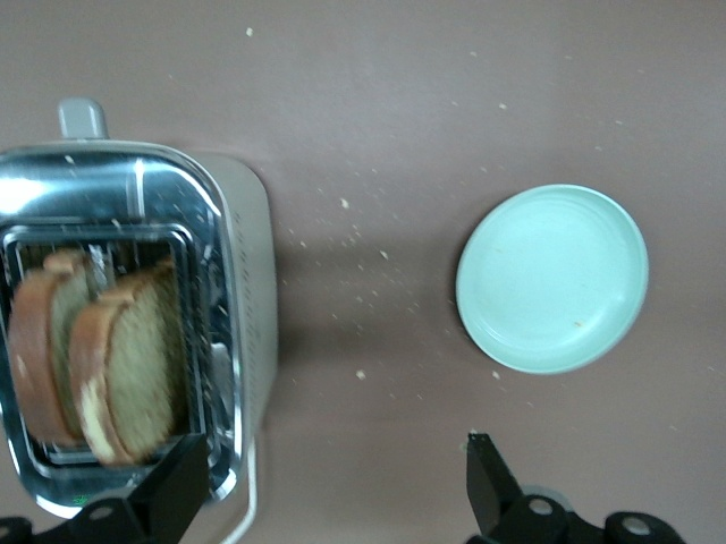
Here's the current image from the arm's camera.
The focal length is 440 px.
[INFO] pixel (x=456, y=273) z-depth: 18.2 inches.
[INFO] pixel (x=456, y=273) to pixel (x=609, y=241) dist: 6.4 inches.
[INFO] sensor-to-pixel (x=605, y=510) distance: 21.5 inches.
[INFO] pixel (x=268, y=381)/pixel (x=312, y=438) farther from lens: Pixel (x=312, y=438).
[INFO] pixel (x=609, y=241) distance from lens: 17.9 inches.
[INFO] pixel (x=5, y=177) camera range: 9.6 inches.
